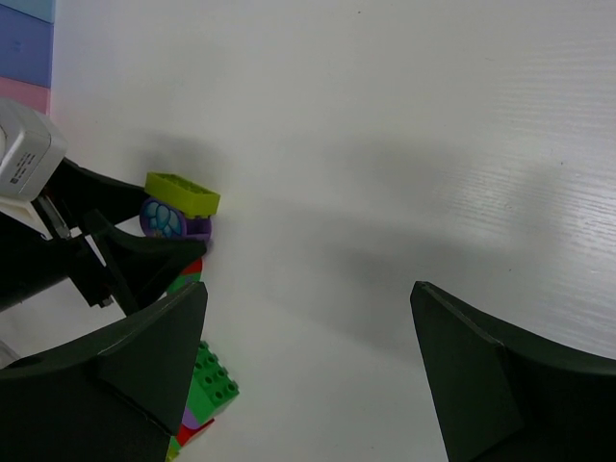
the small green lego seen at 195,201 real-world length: 6.9 centimeters
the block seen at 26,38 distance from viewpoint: 43.4 centimeters
